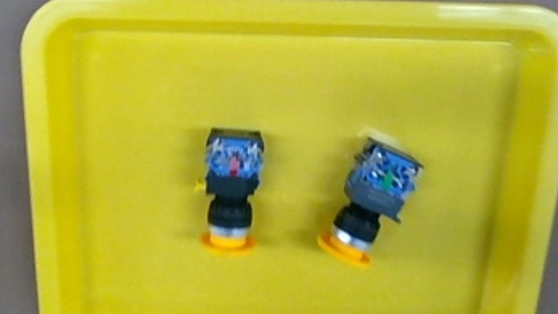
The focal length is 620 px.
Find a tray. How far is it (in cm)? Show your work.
Pixel: (73, 255)
Edges: (30, 187), (556, 201)
Apparent size = √((556 − 30)² + (201 − 187)²) = 526 px
Physical size ≈ 33.6 cm
Distance = focal length × physical size ÷ apparent size = 620 × 33.6 ÷ 526 = 39.6 cm
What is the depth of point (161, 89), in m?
0.406
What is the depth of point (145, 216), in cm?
43.2
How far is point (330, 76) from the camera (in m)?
0.402
